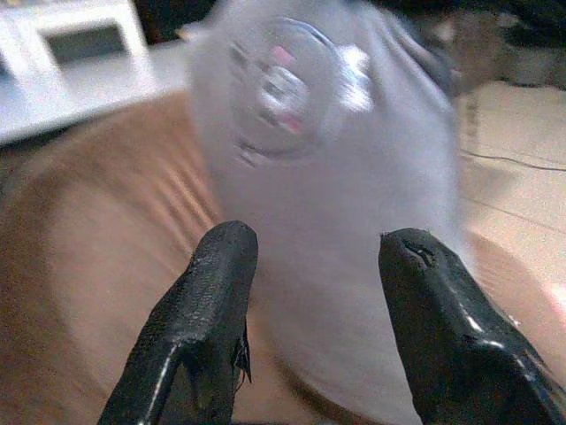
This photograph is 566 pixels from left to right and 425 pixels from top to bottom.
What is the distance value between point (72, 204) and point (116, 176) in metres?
0.074

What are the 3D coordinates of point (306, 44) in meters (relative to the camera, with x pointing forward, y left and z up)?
(0.197, -0.010, 0.091)

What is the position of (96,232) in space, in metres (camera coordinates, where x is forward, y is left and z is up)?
(0.432, 0.228, -0.025)

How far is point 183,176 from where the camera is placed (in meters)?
0.564

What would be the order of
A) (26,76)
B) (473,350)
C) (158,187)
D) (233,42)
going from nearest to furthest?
(473,350) < (233,42) < (158,187) < (26,76)

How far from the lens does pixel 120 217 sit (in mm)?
469

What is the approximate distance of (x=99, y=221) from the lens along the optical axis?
0.444 m

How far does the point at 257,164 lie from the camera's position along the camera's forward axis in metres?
0.250

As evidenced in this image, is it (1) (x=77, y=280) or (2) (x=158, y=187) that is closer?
(1) (x=77, y=280)

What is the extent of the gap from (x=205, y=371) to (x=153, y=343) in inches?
0.40

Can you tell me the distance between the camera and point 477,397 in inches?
2.44

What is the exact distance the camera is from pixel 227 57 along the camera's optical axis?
231 mm

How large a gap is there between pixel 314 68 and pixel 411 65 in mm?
53

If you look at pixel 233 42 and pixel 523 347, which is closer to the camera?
pixel 523 347

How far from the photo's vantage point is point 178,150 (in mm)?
569

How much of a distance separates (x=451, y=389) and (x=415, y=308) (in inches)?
0.66

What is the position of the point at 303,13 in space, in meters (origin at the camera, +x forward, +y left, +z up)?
(0.192, -0.009, 0.106)

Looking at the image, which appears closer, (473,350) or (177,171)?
(473,350)

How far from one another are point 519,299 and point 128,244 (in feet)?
2.029

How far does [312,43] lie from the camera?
19.5cm

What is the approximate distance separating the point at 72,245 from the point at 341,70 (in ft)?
1.174

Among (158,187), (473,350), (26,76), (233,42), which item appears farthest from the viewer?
(26,76)

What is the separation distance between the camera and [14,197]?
0.426 metres
